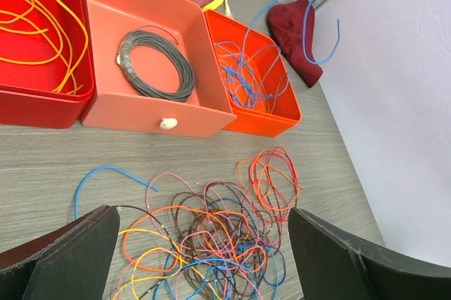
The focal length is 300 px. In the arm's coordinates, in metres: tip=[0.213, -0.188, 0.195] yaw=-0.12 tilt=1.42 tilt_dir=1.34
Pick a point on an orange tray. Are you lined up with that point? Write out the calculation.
Orange tray: at (255, 121)
Where the gripper would land if lowered straight down: (86, 273)
Offset right in the image ≈ 0.197 m
Offset up in the image ≈ 0.247 m
Image right, in the arm's axes = (cos(yaw), sin(yaw)) = (cos(-0.12), sin(-0.12)) = (0.993, -0.120)
Image up, in the arm's axes = (-sin(yaw), cos(yaw)) = (0.120, 0.993)
Move = offset right · image right + offset up · image up = 0.197 · (0.993, -0.120) + 0.247 · (0.120, 0.993) = (0.225, 0.222) m
New position = tip + move = (0.213, -0.188) + (0.225, 0.222) = (0.438, 0.034) m
Length of the move = √(0.225² + 0.222²) = 0.316 m
Lined up (within 0.02 m)? 0.316 ≥ 0.02, so no
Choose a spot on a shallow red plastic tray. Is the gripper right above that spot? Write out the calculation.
Shallow red plastic tray: at (16, 96)
Where the gripper would land if lowered straight down: (86, 273)
Offset right in the image ≈ -0.098 m
Offset up in the image ≈ 0.121 m
Image right, in the arm's axes = (cos(yaw), sin(yaw)) = (cos(-0.12), sin(-0.12)) = (0.993, -0.120)
Image up, in the arm's axes = (-sin(yaw), cos(yaw)) = (0.120, 0.993)
Move = offset right · image right + offset up · image up = -0.098 · (0.993, -0.120) + 0.121 · (0.120, 0.993) = (-0.083, 0.132) m
New position = tip + move = (0.213, -0.188) + (-0.083, 0.132) = (0.130, -0.056) m
Length of the move = √((-0.083)² + 0.132²) = 0.156 m
Lined up (within 0.02 m)? 0.156 ≥ 0.02, so no
